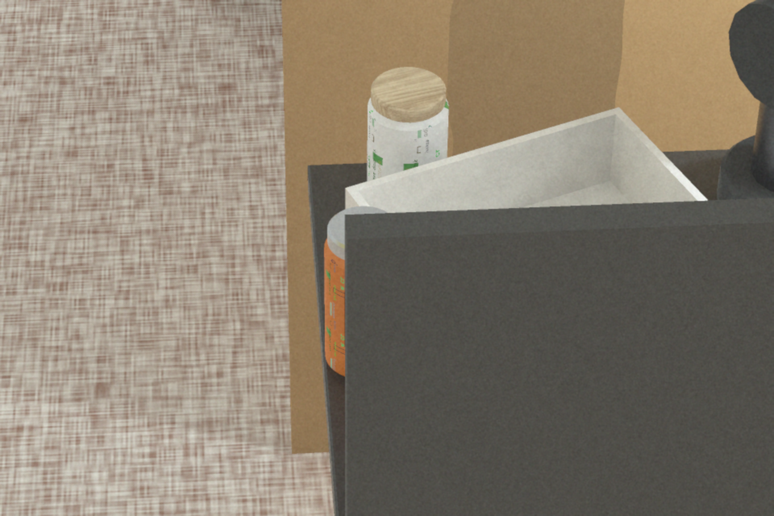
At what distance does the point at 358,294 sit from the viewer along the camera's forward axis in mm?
1210

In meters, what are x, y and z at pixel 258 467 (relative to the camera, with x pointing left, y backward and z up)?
(0.150, -2.720, -0.243)

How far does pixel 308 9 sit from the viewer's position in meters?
2.340

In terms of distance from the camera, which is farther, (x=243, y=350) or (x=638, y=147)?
(x=243, y=350)

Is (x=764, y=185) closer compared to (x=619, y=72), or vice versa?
(x=764, y=185)

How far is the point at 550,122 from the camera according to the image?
245.5 centimetres

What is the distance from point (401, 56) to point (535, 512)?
1.119 meters

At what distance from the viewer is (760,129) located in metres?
1.967

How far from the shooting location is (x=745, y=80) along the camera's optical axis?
1.928m

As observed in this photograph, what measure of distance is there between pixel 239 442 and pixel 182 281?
0.991 ft

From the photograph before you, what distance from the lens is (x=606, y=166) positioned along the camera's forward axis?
2033mm

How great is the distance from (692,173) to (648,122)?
41.0 cm

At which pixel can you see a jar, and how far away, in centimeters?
[405,121], 193.6 centimeters

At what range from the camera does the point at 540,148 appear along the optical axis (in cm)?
198.3

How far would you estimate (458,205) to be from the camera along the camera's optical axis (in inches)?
77.87

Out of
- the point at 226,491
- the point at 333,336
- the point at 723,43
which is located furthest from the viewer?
the point at 226,491

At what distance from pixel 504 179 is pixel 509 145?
0.035 metres

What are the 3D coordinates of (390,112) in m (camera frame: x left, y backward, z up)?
(-0.003, -1.934, 0.120)
